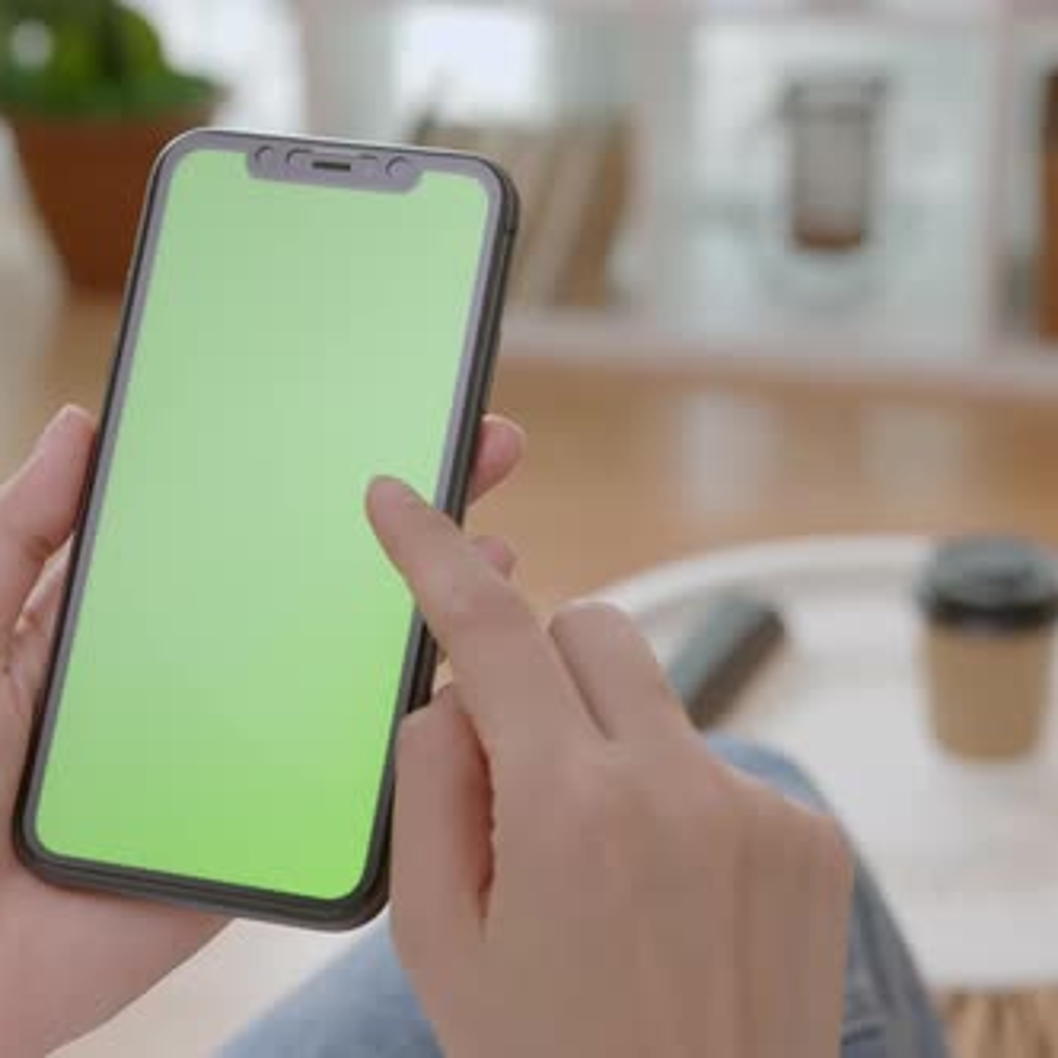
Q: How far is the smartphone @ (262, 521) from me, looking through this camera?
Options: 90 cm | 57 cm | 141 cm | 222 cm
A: 57 cm
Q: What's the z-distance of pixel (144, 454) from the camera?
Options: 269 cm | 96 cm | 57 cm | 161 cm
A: 57 cm
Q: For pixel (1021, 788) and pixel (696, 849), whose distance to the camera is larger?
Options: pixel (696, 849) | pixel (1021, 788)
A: pixel (1021, 788)
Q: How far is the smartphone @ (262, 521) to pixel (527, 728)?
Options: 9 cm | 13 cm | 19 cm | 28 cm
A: 9 cm
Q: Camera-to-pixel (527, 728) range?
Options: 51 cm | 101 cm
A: 51 cm
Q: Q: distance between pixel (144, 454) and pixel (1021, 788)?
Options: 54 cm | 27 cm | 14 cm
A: 27 cm
